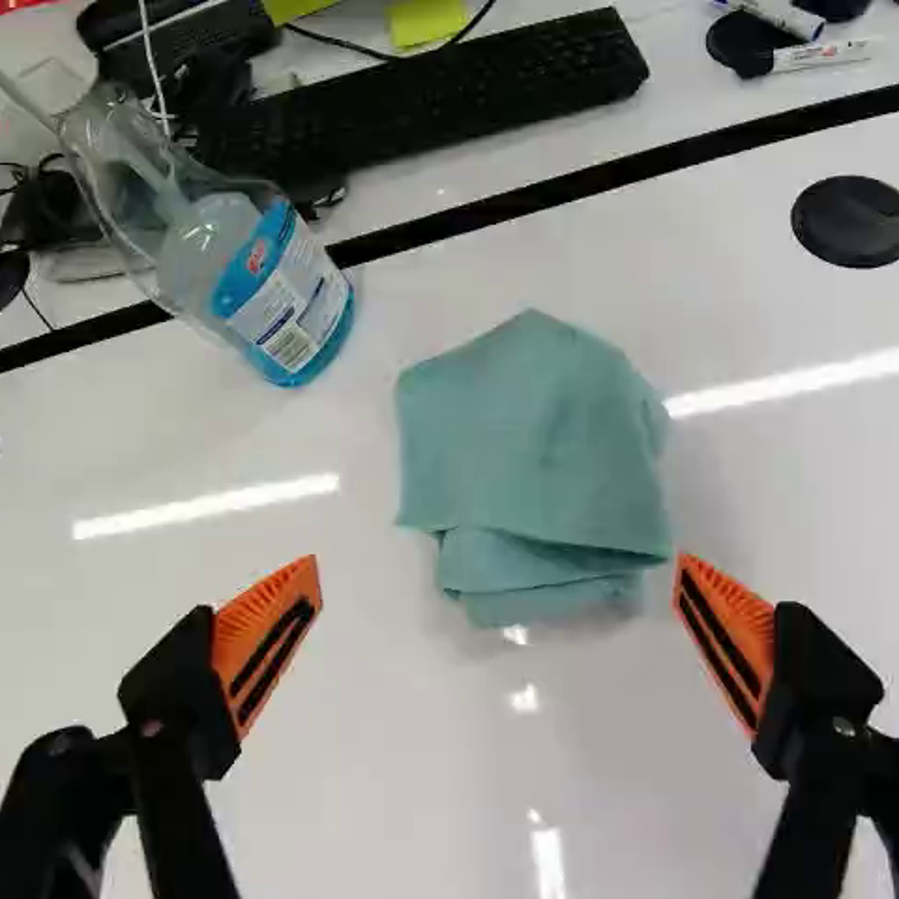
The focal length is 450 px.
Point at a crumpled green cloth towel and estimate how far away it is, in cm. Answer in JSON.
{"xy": [529, 452], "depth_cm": 27.4}
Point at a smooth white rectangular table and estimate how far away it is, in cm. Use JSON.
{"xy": [894, 478], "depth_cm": 28.7}
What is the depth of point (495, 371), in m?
0.30
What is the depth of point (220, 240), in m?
0.27
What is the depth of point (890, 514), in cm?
28.1
